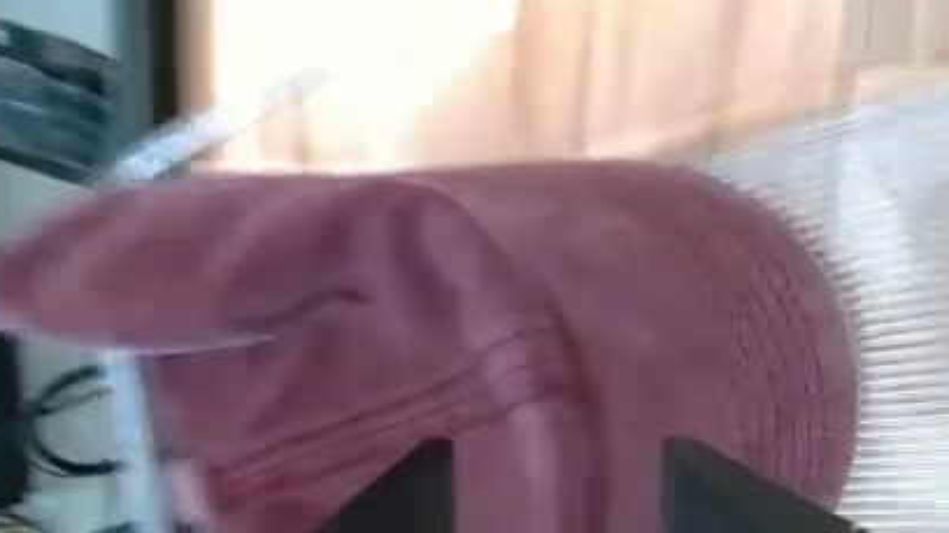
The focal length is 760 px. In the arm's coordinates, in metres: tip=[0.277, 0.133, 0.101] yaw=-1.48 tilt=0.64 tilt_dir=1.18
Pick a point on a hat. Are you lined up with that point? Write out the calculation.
Hat: at (512, 361)
Where the gripper would land if it went straight down: (564, 476)
Error right in the image ≈ -0.008 m
Error up in the image ≈ 0.017 m
Image right, in the arm's axes = (cos(yaw), sin(yaw)) = (cos(-1.48), sin(-1.48)) = (0.091, -0.996)
Image up, in the arm's axes = (-sin(yaw), cos(yaw)) = (0.996, 0.091)
Move = error right × image right + error up × image up = -0.008 × (0.091, -0.996) + 0.017 × (0.996, 0.091) = (0.016, 0.010) m
New position = tip + move = (0.277, 0.133) + (0.016, 0.010) = (0.293, 0.143) m
Length of the move = √(0.016² + 0.010²) = 0.019 m
Lined up (within 0.02 m)? 0.019 < 0.02, so yes
